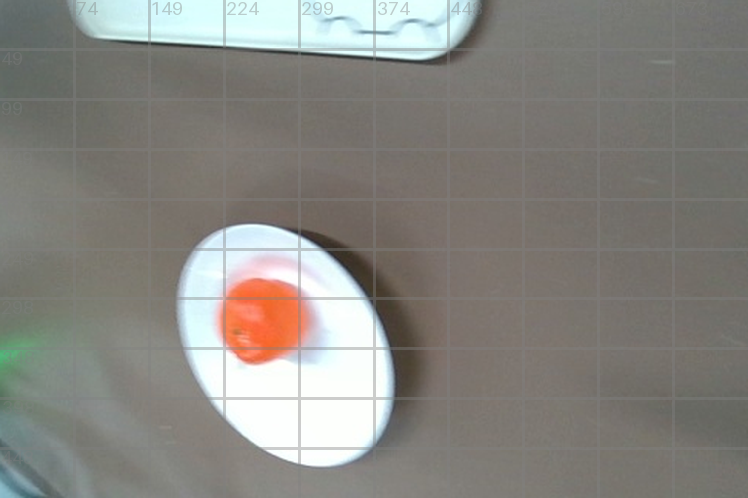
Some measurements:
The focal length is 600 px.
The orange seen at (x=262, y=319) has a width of 3.1 inches.
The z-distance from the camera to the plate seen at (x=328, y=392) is 20.8 inches.
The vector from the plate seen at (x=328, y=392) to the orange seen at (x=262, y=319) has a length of 3.9 inches.
